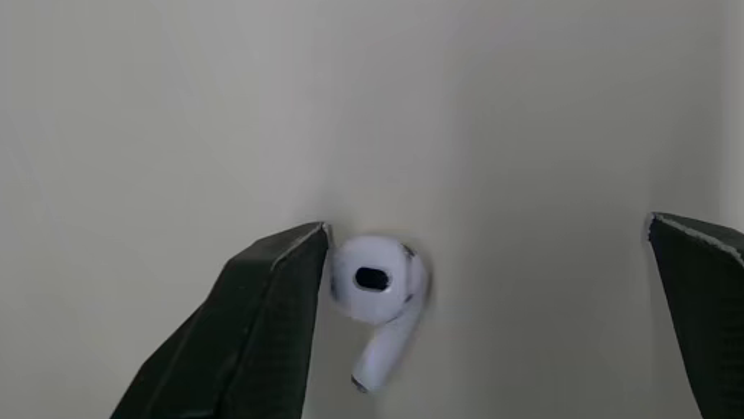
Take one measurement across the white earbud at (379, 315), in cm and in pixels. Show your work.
Actual size ≈ 2.9 cm
Opposite edges: (379, 236), (379, 388)
Apparent size = 388 − 236 = 152 px
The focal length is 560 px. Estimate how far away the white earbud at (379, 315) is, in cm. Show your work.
Distance = focal length × actual size ÷ apparent size = 560 × 2.9 ÷ 152 = 10.7 cm
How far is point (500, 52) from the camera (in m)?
0.098
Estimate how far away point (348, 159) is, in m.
0.100
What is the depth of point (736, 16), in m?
0.095
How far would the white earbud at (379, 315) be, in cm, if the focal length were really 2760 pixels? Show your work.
Distance = focal length × actual size ÷ apparent size = 2760 × 2.9 ÷ 152 = 52.7 cm
